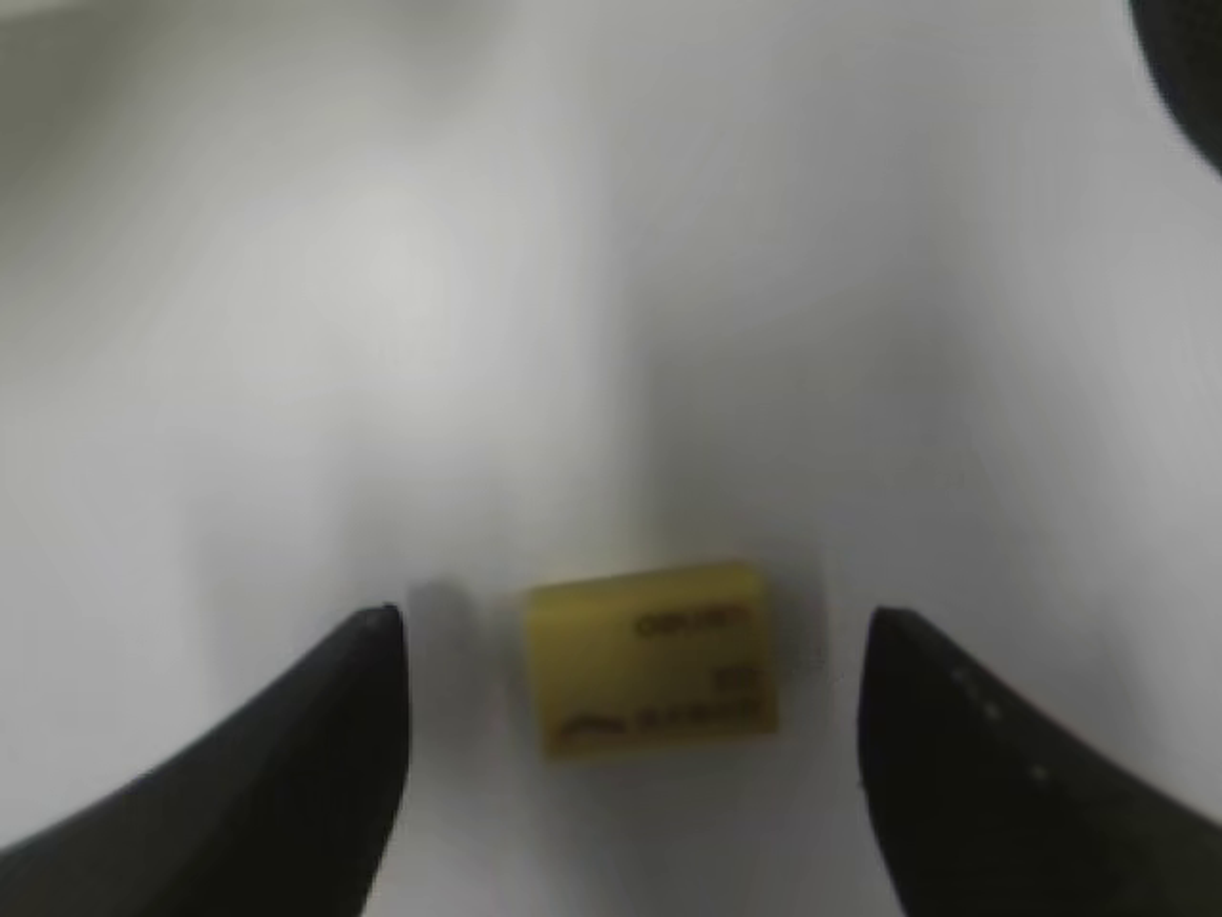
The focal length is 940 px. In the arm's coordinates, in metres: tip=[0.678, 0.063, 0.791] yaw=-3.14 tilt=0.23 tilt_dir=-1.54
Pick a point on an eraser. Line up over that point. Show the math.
Eraser: at (653, 656)
Spot straight below the gripper: (627, 663)
Gap right in the picture ≈ 0.003 m
Gap up in the picture ≈ 0.001 m
Picture right, in the arm's axes = (cos(yaw), sin(yaw)) = (cos(-3.14), sin(-3.14)) = (-1.000, -0.002)
Picture up, in the arm's axes = (-sin(yaw), cos(yaw)) = (0.002, -1.000)
Move = gap right × picture right + gap up × picture up = 0.003 × (-1.000, -0.002) + 0.001 × (0.002, -1.000) = (-0.003, -0.001) m
Goal = tip + move = (0.678, 0.063) + (-0.003, -0.001) = (0.675, 0.062) m
Distance to move = √((-0.003)² + (-0.001)²) = 0.003 m
Lined up to begin with (within 0.02 m)? 0.003 < 0.02, so yes
